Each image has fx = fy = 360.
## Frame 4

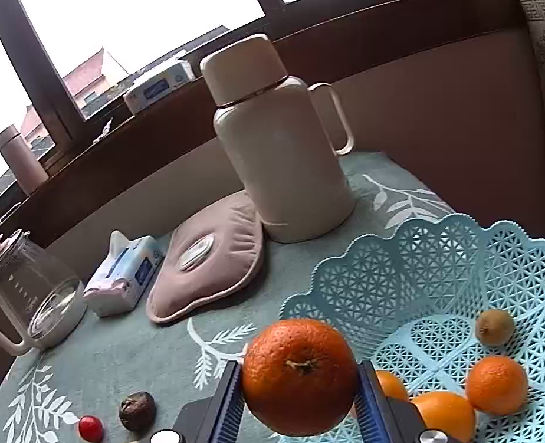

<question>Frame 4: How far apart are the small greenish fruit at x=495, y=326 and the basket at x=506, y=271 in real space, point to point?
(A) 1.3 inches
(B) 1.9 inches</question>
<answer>B</answer>
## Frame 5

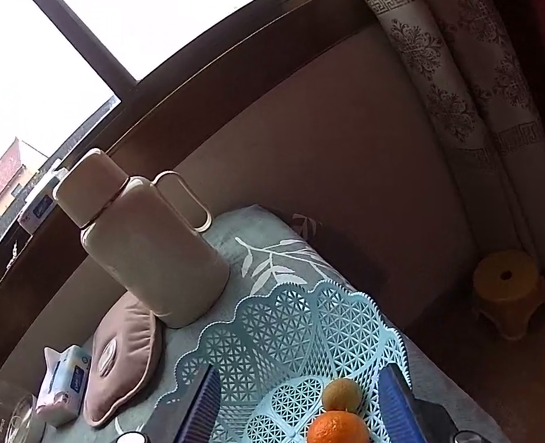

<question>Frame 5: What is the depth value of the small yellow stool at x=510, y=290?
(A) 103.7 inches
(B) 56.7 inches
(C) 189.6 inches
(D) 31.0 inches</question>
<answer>D</answer>
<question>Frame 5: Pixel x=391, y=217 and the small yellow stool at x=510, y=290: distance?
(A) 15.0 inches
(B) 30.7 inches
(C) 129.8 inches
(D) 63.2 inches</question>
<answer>A</answer>
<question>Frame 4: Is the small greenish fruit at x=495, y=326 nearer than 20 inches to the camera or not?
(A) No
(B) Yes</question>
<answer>B</answer>
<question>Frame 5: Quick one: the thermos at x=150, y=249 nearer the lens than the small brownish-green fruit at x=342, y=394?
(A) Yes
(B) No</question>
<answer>B</answer>
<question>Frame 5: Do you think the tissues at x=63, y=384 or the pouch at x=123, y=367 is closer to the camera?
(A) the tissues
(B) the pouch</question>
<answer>B</answer>
